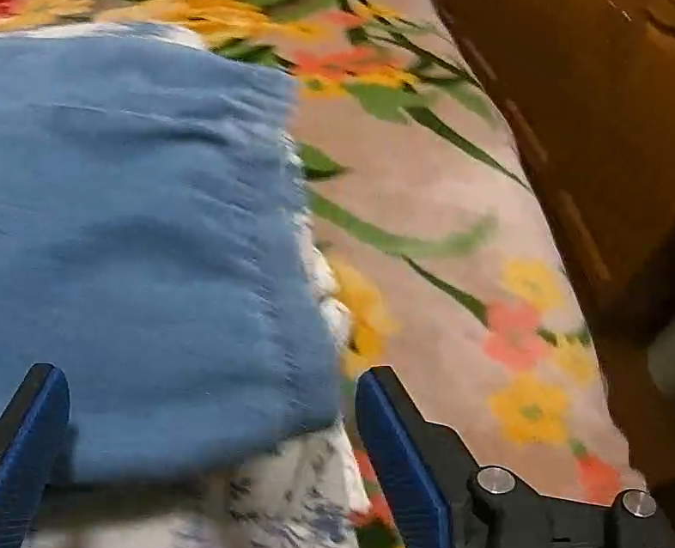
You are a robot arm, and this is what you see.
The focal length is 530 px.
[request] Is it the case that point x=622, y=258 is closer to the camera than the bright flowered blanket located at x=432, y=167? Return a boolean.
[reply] False
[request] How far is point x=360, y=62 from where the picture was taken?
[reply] ~31.5 inches
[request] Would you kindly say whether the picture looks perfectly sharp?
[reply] No, the picture looks somewhat soft and blurry.
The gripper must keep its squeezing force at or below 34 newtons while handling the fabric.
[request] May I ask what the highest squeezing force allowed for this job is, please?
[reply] The highest squeezing force allowed is 34 newtons.
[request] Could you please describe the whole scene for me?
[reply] A plain blue cloth lies on top of a white patterned fabric, on a pinkish-beige surface covering printed with yellow, orange and red flowers and green leaves. Brown wooden furniture stands along the right side. Two blue and black gripper fingers reach in from the bottom of the view.
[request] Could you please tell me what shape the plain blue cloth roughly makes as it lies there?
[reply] The part of it in view is roughly rectangular, with a rounded lower right corner.
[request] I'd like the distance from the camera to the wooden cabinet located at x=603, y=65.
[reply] ~42.3 inches
